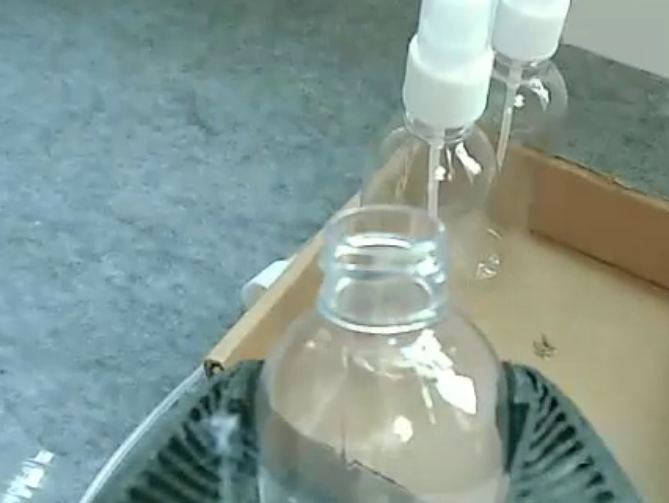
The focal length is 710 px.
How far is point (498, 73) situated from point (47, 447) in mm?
189

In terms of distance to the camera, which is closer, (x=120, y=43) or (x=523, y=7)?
(x=523, y=7)

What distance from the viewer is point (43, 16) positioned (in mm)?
419

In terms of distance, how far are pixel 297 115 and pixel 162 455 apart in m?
0.283

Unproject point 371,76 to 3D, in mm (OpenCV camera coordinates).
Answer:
(20, -96, 389)

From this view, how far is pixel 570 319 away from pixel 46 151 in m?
0.245

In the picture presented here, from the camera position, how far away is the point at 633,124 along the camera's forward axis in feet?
1.201

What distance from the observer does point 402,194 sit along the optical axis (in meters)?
0.213

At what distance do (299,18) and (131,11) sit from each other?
0.096 metres

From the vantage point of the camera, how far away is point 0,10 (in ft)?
1.387

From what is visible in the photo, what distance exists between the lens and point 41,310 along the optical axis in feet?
0.912

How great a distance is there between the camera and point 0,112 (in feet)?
1.180

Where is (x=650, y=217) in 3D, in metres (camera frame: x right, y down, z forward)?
(0.125, -0.013, 0.270)

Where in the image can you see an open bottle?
(380, 371)

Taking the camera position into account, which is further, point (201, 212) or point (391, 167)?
point (201, 212)

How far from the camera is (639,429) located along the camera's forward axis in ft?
0.794

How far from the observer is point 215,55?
397 mm

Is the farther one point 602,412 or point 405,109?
point 602,412
